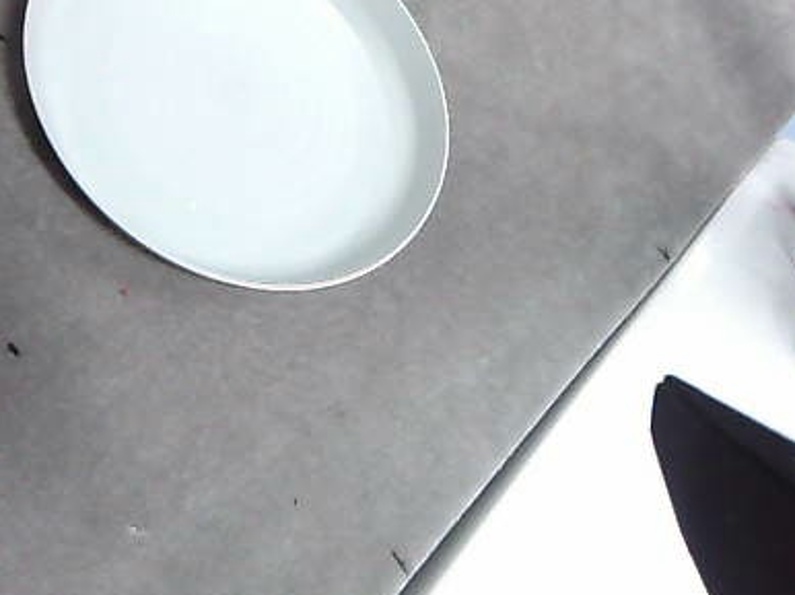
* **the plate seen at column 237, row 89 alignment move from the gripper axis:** left: 3.2 centimeters, then down: 3.1 centimeters
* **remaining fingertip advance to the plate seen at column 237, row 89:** 28.2 centimeters
